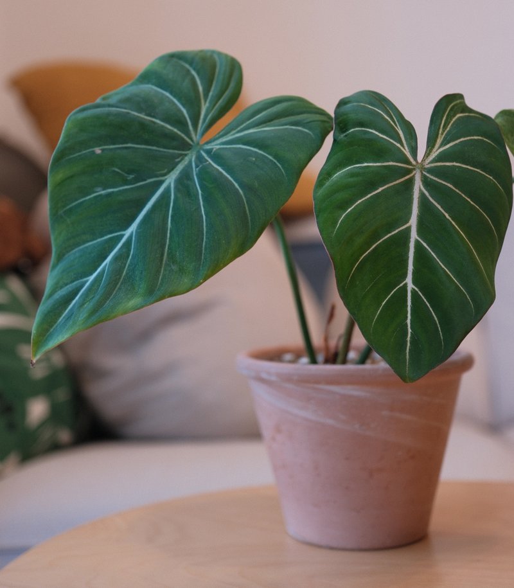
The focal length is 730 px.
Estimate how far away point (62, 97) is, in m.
1.46
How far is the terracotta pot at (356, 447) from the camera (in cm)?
57.7
